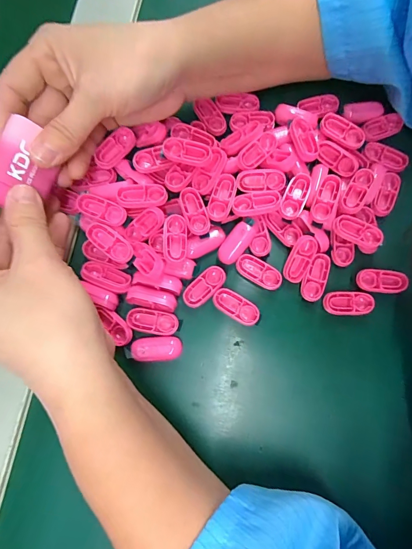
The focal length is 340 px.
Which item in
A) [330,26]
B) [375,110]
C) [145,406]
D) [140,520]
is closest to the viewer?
[140,520]

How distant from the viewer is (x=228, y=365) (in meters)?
0.236

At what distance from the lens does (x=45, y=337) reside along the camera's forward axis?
6.41 inches

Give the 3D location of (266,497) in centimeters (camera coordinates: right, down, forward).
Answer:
(3.3, 11.8, 18.4)

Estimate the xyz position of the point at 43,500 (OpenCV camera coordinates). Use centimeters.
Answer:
(-10.8, 15.1, 24.2)

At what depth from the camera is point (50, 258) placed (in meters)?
0.177

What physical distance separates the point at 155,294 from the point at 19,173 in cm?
10.7

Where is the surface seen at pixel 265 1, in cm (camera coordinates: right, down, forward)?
(3.8, -17.1, 20.3)

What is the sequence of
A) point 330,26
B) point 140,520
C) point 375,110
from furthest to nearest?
point 375,110 > point 330,26 > point 140,520

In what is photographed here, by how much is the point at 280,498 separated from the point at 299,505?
0.011m

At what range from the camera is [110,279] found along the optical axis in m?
0.238

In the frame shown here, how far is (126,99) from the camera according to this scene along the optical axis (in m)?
0.196

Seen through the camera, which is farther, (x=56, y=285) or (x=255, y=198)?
(x=255, y=198)

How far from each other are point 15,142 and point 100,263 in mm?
88

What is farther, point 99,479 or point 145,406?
point 145,406

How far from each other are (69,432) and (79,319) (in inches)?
2.03

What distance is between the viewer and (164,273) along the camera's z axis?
236 mm

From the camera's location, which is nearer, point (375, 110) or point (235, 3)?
point (235, 3)

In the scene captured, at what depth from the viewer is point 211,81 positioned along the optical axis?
22.3cm

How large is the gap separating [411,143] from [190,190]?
180 millimetres

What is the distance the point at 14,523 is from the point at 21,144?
23.7 centimetres

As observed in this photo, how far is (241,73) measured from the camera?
224mm

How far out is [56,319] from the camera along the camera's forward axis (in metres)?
0.166
